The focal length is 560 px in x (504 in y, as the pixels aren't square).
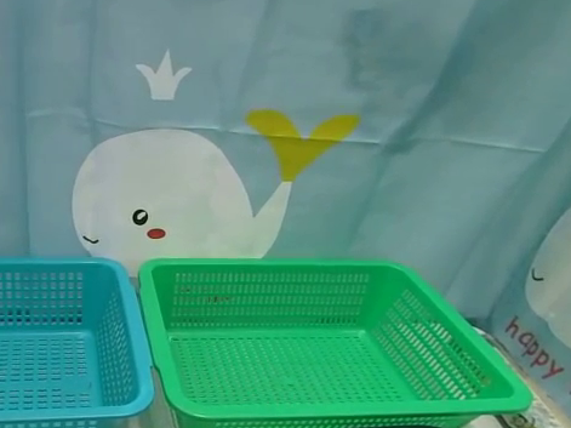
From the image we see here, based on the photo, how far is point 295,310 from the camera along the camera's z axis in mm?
772

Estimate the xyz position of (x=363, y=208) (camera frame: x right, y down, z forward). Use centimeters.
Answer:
(8.9, -0.6, 74.2)

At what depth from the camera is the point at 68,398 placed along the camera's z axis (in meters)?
0.55

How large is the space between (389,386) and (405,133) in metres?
0.32

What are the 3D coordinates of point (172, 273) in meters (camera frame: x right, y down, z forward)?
(-0.131, 0.077, 0.670)

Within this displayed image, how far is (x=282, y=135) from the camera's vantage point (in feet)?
2.08

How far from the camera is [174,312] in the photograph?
0.70 metres

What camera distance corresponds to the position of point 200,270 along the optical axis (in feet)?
2.24

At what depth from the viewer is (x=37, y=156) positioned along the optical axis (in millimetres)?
561

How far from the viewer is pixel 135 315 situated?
1.822 feet

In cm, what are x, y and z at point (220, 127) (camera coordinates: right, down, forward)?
(-6.8, -10.1, 61.6)

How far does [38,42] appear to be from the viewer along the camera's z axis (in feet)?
1.67

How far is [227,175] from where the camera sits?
0.65 metres
